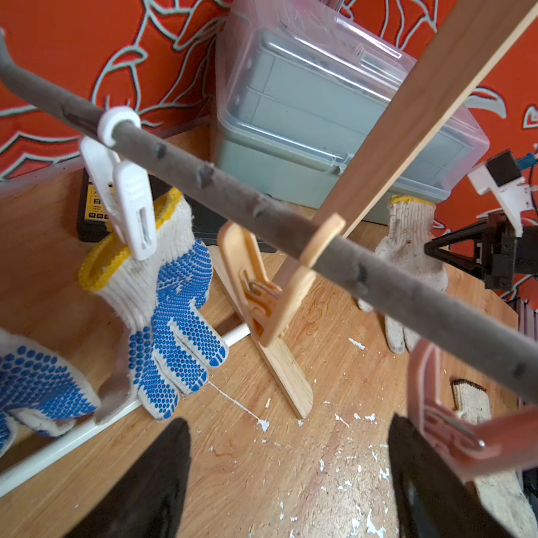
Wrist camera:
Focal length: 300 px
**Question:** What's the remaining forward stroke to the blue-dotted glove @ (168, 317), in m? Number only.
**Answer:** 0.121

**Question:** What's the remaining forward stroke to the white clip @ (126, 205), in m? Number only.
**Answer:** 0.074

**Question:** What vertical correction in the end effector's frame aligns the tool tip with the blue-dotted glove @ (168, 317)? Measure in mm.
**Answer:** down 49

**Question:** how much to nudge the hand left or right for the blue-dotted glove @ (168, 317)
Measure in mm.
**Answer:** left 88

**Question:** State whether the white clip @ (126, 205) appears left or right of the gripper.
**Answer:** left

